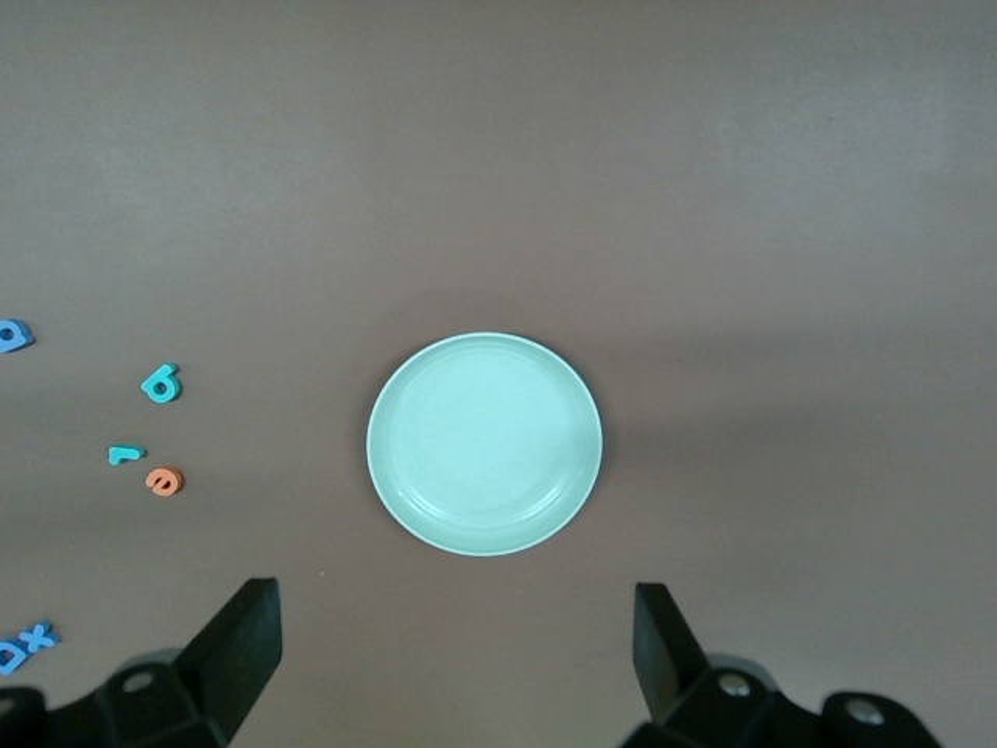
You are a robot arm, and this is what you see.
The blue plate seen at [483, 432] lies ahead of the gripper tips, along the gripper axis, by 0.36 metres.
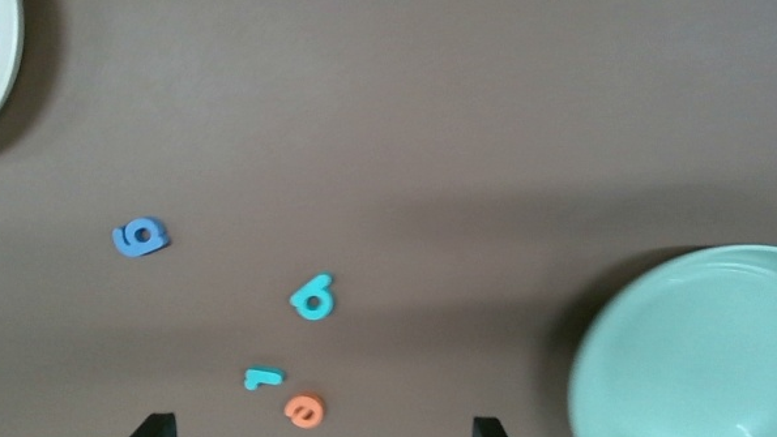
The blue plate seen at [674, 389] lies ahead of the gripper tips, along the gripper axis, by 0.18 metres.
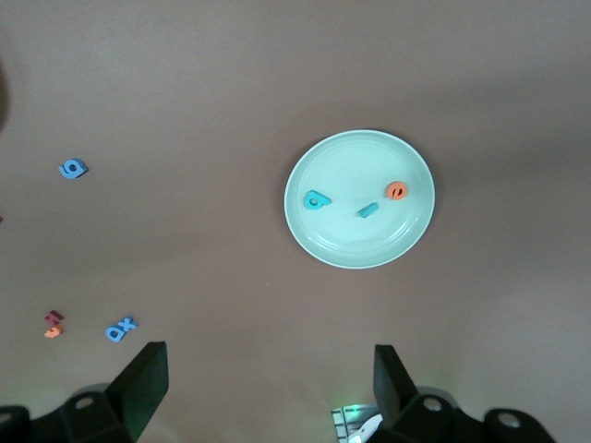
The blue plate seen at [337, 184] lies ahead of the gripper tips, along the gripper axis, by 0.33 metres.
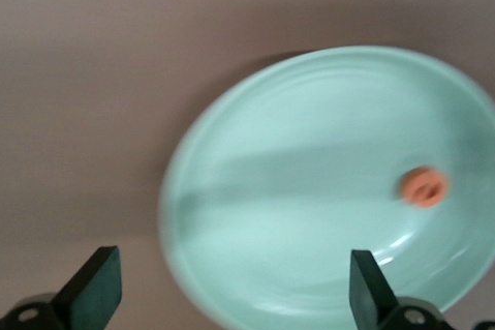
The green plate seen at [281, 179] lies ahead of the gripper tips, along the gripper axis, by 0.07 metres.
